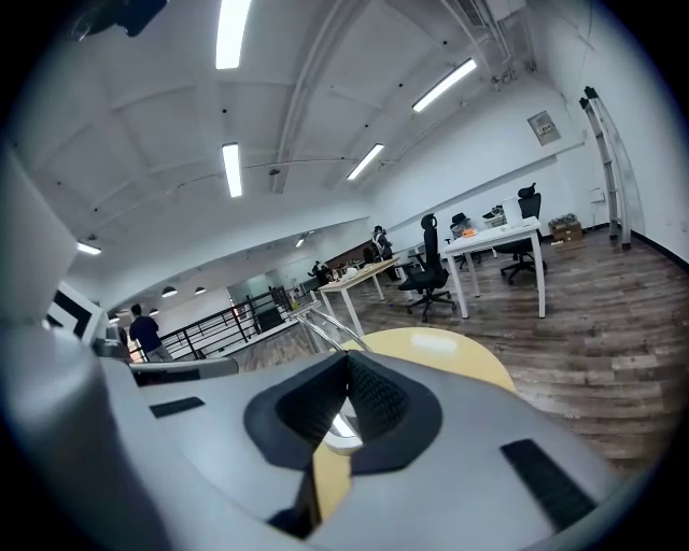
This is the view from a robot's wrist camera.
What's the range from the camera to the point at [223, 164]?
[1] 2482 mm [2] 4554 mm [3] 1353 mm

1

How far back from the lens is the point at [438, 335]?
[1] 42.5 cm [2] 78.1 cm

1

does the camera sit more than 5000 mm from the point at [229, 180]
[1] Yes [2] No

2

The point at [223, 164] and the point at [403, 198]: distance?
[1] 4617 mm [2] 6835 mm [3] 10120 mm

1

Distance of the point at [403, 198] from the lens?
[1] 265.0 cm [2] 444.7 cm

2

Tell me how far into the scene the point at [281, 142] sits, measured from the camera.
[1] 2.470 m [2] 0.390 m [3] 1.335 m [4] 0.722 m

1

